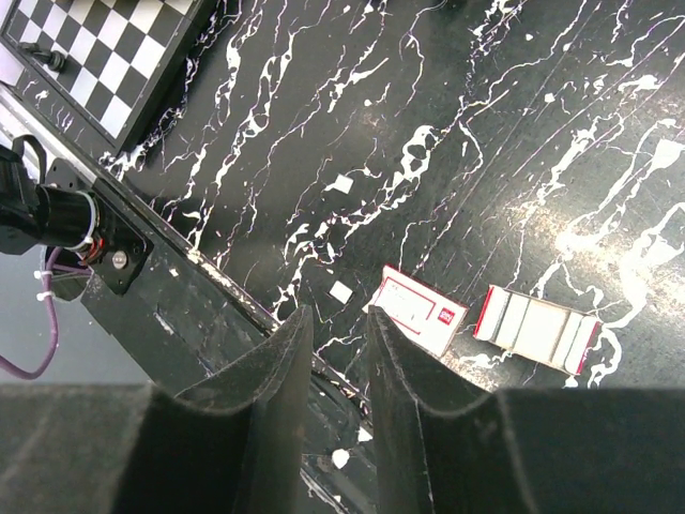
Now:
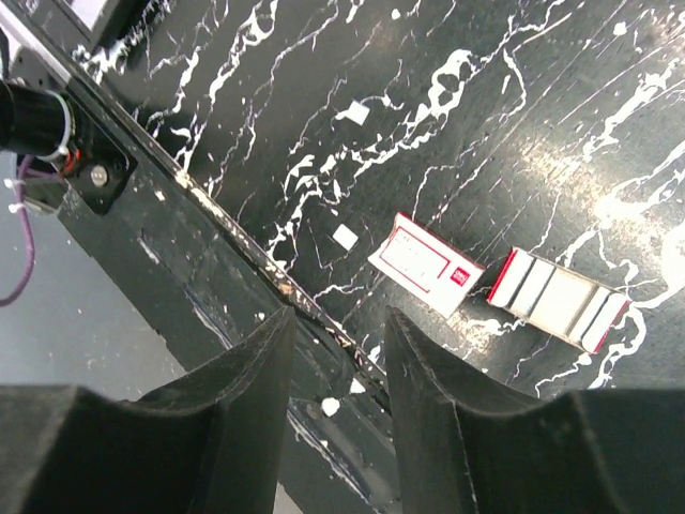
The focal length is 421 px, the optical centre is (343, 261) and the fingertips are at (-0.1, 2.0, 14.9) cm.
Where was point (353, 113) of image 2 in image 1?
[340, 185]
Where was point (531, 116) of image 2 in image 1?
[489, 172]
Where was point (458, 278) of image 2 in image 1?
[445, 318]
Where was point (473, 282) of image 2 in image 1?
[458, 319]
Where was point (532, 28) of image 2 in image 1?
[479, 103]
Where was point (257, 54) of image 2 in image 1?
[255, 144]
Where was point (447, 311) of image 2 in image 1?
[439, 349]
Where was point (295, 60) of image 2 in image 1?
[288, 146]
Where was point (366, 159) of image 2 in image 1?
[354, 221]
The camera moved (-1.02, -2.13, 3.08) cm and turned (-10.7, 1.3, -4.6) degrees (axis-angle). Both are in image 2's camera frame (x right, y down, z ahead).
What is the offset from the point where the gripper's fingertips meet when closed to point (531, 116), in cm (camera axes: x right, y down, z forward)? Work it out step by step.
Same point in image 1: (489, 172)
Lens distortion: small
With the camera's turn undone = (489, 172) rotated by (10.7, -1.3, 4.6) degrees = (497, 99)
Shift in x = 497 - 531 = -34 px
Pixels from centre = 497 - 343 = 154 px
Depth = (focal length · move right - pixels from centre · move ahead) / shift = (421 · (-1.02) - 154 · 3.08) / (-34) = (-429.42 - 474.32) / (-34) = -903.74 / (-34) = 26.6 cm
Right of the camera ≈ 12.0 cm
Down from the camera ≈ -9.3 cm
From the fingertips = (right, down, depth) - fingertips = (12.0, -9.3, 26.6) - (-0.1, 2.0, 14.9) = (12.1, -11.3, 11.7) cm
Between the fingers? no
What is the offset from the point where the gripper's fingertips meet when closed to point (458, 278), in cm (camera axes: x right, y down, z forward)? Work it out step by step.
Same point in image 1: (445, 318)
Lens distortion: small
With the camera's turn undone = (445, 318) rotated by (10.7, -1.3, 4.6) degrees = (432, 246)
Shift in y = 246 - 278 = -32 px
Pixels from centre = 246 - 261 = -15 px
Depth = (focal length · move down - pixels from centre · move ahead) / shift = (421 · (-2.13) - (-15) · 3.08) / (-32) = (-896.73 - (-46.2)) / (-32) = -850.53 / (-32) = 26.6 cm
Right of the camera = (x - centre x) · depth / focal length = (458 - 343) · 26.6 / 421 = 7.3 cm
Down from the camera = (y - centre y) · depth / focal length = (278 - 261) · 26.6 / 421 = 1.1 cm
From the fingertips = (right, down, depth) - fingertips = (7.3, 1.1, 26.6) - (-0.1, 2.0, 14.9) = (7.4, -0.9, 11.7) cm
Between the fingers? no
